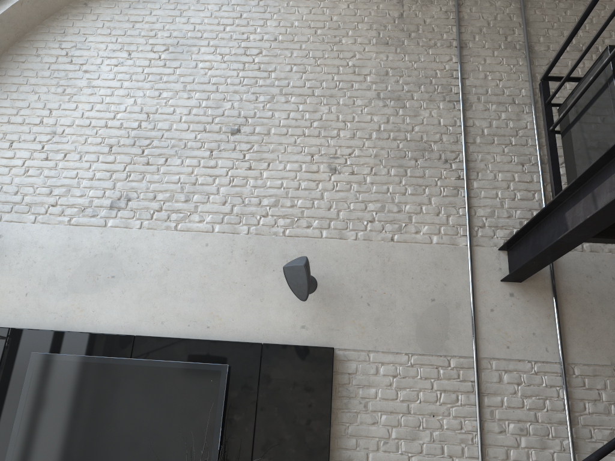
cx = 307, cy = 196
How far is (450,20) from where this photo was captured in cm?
466

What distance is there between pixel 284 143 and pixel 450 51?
1.65 metres

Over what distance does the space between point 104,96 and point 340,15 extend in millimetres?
2156

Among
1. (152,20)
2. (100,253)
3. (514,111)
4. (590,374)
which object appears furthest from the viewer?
(152,20)

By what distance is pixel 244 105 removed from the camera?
14.4ft

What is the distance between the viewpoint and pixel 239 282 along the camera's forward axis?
3.83 meters

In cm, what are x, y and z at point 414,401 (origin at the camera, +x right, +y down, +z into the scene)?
(70, 136, 351)

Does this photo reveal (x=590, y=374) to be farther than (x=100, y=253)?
No

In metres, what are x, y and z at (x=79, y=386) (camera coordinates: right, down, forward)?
(-1.47, 1.23, 3.44)

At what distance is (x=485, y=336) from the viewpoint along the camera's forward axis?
12.0ft

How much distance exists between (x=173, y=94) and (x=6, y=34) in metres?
1.57

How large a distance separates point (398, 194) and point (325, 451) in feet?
6.11

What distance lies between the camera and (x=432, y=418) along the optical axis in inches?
137

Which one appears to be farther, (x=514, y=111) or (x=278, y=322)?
(x=514, y=111)

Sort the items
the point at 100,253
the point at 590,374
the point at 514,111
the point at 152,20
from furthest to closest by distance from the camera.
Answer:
1. the point at 152,20
2. the point at 514,111
3. the point at 100,253
4. the point at 590,374

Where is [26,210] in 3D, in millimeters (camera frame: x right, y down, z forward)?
(-2156, 115, 4081)

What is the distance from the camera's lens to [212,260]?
3.89 m

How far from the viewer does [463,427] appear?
11.3ft

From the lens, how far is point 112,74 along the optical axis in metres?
4.53

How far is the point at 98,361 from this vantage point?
3494mm

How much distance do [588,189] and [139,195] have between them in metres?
3.07

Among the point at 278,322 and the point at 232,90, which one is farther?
the point at 232,90

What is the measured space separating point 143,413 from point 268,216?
1580 millimetres
